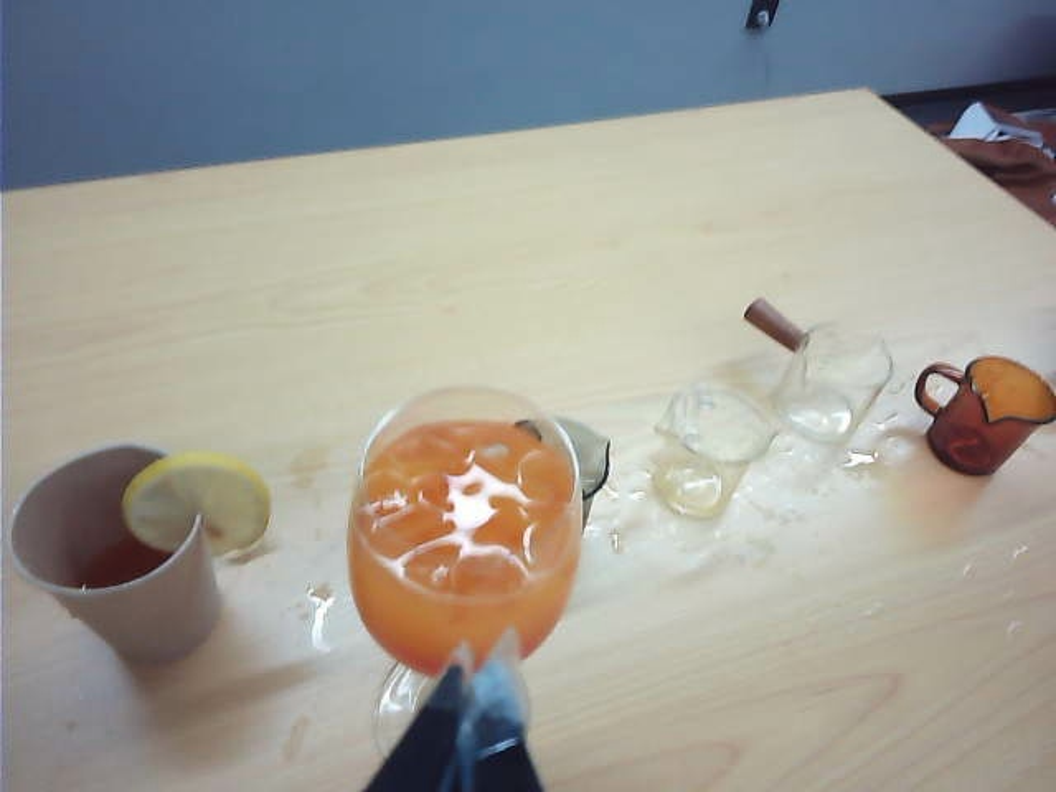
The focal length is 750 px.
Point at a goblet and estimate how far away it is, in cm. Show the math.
Position in the image: (466, 528)
Opposite edges: (350, 576), (578, 551)
Apparent size = √((578 - 350)² + (576 - 551)²) = 229 px
Actual size ≈ 7.2 cm
Distance from the camera = focal length × actual size / apparent size = 750 × 7.2 / 229 = 23.6 cm
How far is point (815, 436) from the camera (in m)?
0.51
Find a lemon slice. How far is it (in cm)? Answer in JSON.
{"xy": [197, 500], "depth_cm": 32.0}
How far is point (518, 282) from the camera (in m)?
0.59
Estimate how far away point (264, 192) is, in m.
0.63
